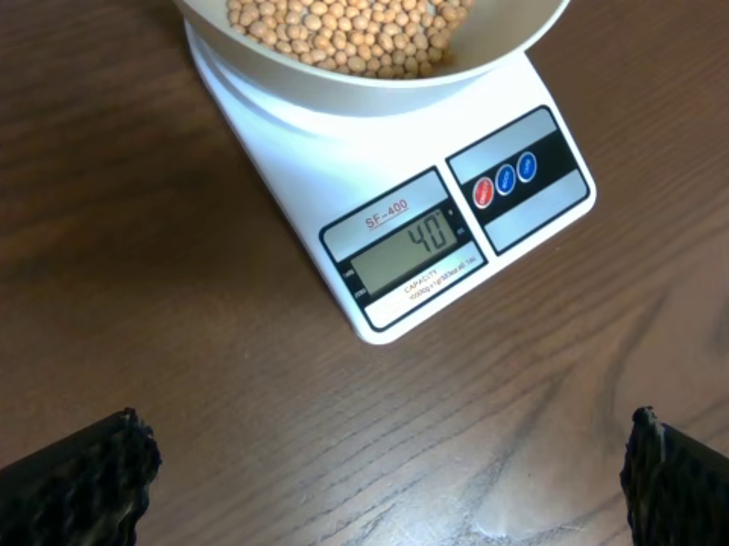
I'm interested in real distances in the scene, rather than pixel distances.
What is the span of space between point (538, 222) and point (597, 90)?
10.4cm

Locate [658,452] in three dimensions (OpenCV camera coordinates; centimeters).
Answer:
(5.1, 3.1, 8.2)

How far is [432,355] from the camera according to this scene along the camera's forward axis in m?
0.24

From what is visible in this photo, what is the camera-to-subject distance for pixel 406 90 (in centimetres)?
15.9

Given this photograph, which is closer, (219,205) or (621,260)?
(219,205)

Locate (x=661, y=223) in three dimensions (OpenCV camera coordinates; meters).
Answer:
(0.176, -0.029, 0.280)

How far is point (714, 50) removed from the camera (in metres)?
0.31

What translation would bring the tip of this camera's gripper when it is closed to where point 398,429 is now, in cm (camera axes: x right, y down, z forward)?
(1.2, 4.2, 14.2)

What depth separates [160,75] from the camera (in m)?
0.24

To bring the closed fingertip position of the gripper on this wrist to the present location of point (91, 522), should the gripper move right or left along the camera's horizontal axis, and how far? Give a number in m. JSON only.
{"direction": "left", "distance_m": 0.049}

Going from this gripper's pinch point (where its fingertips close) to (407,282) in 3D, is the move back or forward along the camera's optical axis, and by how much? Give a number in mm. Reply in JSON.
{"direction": "forward", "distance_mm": 138}

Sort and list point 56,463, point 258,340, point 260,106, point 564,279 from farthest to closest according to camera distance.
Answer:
point 564,279 → point 258,340 → point 260,106 → point 56,463

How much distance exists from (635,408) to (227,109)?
26.0cm

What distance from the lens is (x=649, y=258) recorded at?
0.28 m

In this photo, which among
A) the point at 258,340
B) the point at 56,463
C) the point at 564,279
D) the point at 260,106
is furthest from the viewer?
the point at 564,279

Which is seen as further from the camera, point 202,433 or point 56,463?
point 202,433

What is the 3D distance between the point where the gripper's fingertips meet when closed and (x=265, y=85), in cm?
13.5

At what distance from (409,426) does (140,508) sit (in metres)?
0.16

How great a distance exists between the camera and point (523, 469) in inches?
9.64

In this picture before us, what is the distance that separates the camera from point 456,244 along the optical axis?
9.40 inches

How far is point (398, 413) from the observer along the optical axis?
239 millimetres

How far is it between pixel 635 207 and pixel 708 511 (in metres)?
0.25

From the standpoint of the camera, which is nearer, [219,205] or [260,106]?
[260,106]

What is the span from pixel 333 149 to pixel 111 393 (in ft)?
0.48

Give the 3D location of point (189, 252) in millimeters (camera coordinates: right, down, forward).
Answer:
(-81, -10, 233)

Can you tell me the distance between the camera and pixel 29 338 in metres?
0.22

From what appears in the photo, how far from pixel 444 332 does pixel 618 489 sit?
0.13m
